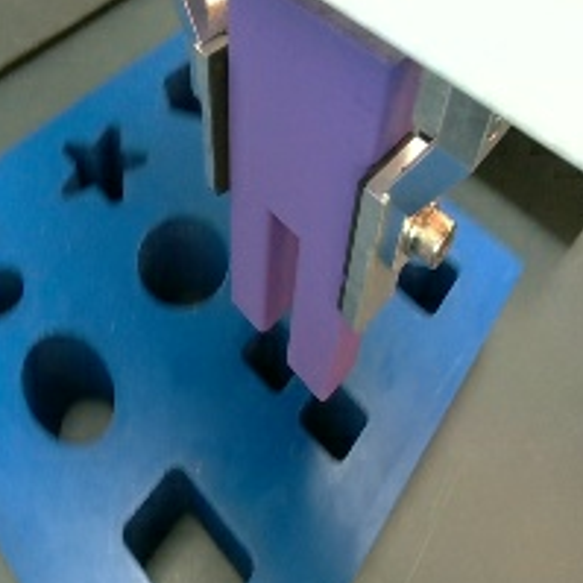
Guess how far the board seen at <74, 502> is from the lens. ~161 mm.
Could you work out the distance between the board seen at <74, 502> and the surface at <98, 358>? ~50 mm.
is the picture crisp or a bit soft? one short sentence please it's a bit soft and low-res, though the main shapes are still easy to make out.
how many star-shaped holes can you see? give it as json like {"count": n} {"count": 1}
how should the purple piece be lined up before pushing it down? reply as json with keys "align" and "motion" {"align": "line up both prongs with the two matching square holes", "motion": "lower gently straight down and stop if it catches"}
